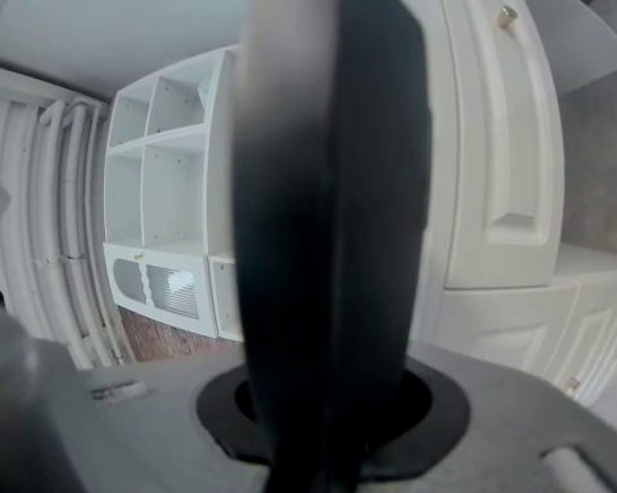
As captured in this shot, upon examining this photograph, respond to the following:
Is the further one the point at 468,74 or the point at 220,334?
the point at 220,334

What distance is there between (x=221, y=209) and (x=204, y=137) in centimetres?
25.7

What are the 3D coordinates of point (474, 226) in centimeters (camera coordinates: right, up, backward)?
(14.2, 1.5, -13.5)

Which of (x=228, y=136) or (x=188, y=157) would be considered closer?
(x=228, y=136)

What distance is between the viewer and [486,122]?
112 mm

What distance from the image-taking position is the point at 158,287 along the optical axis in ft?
2.270

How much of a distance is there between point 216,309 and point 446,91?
776mm

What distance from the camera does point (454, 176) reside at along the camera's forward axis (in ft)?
0.427

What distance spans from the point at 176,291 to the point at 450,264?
81.2 cm

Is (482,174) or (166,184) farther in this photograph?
(166,184)

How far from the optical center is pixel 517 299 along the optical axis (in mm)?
139

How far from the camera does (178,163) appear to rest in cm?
78.5

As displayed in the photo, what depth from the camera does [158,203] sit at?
28.58 inches

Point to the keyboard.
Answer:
(328, 197)

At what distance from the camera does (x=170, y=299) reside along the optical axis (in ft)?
2.260

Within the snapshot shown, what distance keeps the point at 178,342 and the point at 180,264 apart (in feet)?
2.990

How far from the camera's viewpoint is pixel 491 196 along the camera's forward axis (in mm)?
126

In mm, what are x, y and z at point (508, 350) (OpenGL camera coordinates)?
(230, -131, -152)
